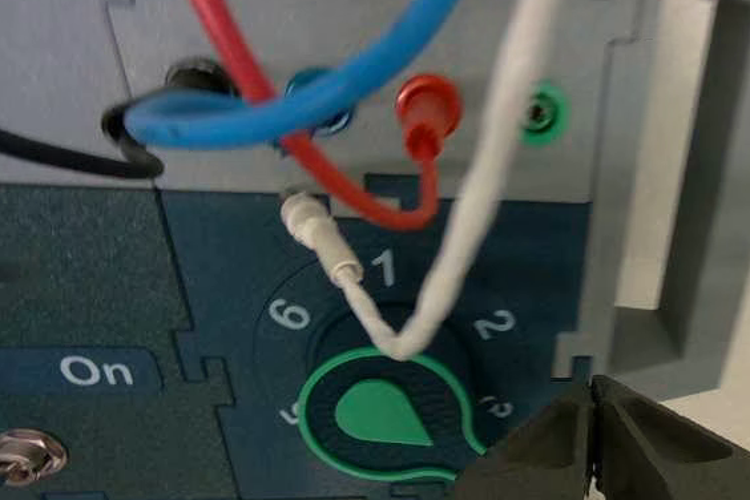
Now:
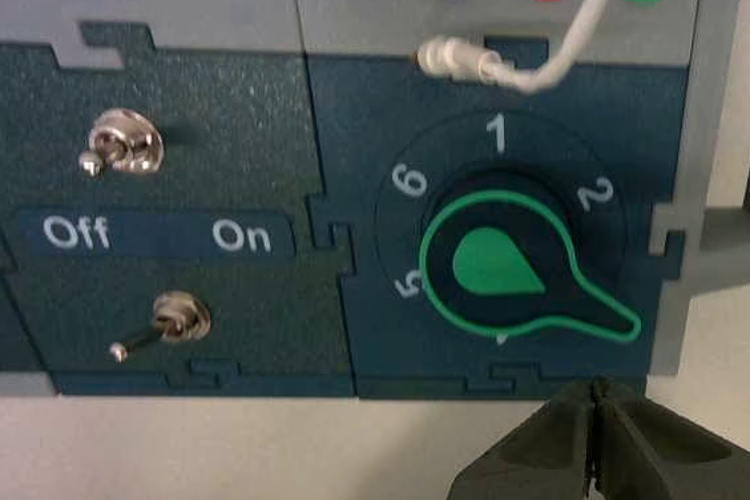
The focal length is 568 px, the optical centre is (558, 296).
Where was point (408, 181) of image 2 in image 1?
[288, 315]
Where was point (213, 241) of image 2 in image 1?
[62, 377]
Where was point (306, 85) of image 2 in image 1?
[161, 221]
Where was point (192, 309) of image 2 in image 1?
[41, 447]
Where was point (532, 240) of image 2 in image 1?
[423, 388]
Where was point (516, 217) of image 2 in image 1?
[406, 370]
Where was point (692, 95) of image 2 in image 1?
[594, 228]
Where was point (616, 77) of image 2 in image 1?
[513, 213]
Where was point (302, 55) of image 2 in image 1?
[154, 190]
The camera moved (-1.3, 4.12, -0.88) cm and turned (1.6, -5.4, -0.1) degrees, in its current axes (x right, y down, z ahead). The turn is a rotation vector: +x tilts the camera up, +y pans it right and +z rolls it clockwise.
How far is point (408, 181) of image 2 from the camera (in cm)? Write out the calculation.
Match in image 1: (288, 315)
Lens distortion: small
Corrected for the turn = (288, 315) rotated by (-1.6, 5.4, 0.1) degrees = (351, 329)
Parallax in y = 329 − 181 = 148 px
Pixels from centre = 329 − 296 = 33 px
Depth = (focal length × move down − pixels from centre × move ahead) ÷ parallax = (568 × 4.12 − 33 × (-0.88)) ÷ 148 = (2340.16 − (-29.04)) ÷ 148 = 2369.2 ÷ 148 = 16.0 cm
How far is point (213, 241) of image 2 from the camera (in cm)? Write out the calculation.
Match in image 1: (62, 377)
Lens distortion: small
Corrected for the turn = (62, 377) rotated by (-1.6, 5.4, 0.1) degrees = (148, 386)
Parallax in y = 386 − 241 = 145 px
Pixels from centre = 386 − 296 = 90 px
Depth = (focal length × move down − pixels from centre × move ahead) ÷ parallax = (568 × 4.12 − 90 × (-0.88)) ÷ 145 = (2340.16 − (-79.2)) ÷ 145 = 2419.36 ÷ 145 = 16.7 cm
